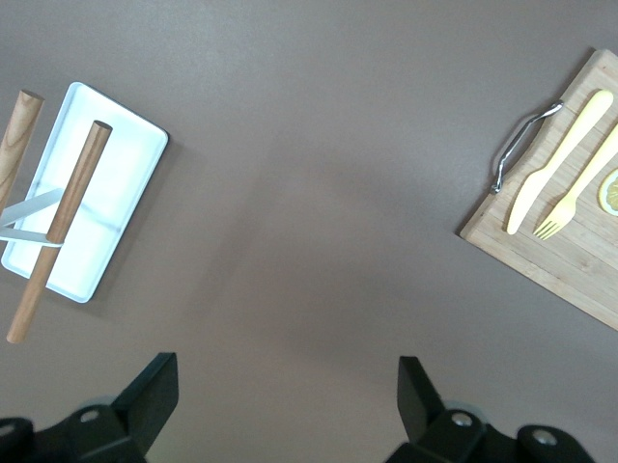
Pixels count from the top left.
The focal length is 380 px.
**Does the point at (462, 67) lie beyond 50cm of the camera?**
No

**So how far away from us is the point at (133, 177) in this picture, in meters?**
0.410

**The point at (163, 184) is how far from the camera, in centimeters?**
41.7

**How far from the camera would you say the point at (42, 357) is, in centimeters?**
48.4

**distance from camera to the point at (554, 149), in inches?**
15.9

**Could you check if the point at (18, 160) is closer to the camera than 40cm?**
Yes

